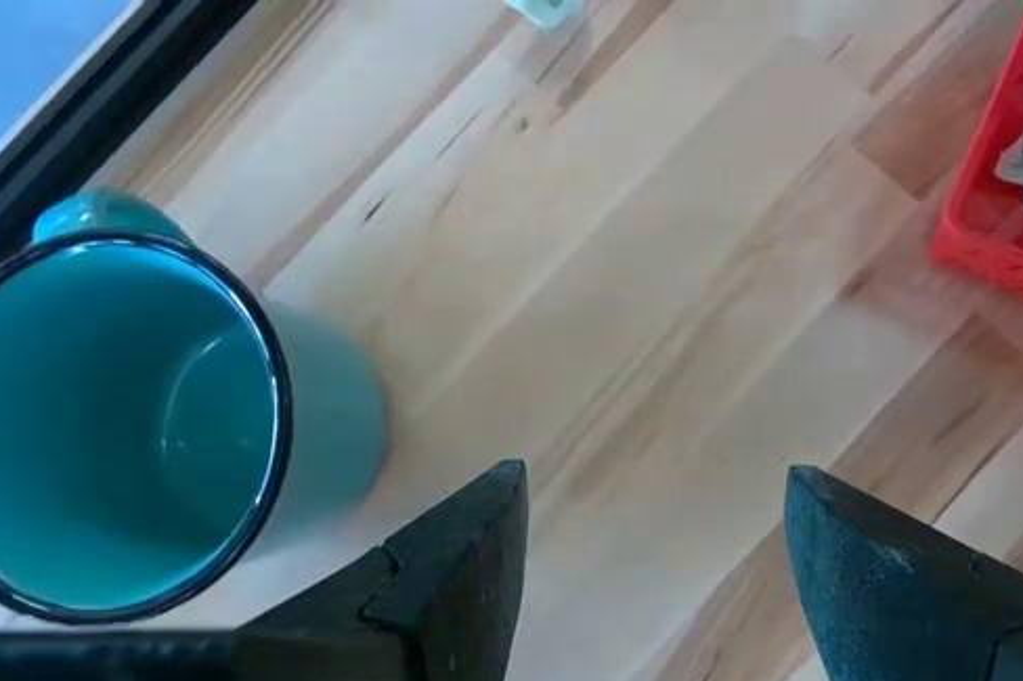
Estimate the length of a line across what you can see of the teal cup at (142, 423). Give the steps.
Real span ≈ 10.9 cm
Opposite edges: (13, 609), (241, 283)
Span in pixels = √((241 − 13)² + (609 − 283)²) = 398 px
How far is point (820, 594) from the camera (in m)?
0.09
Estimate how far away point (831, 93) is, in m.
0.28
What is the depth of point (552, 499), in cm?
27.7
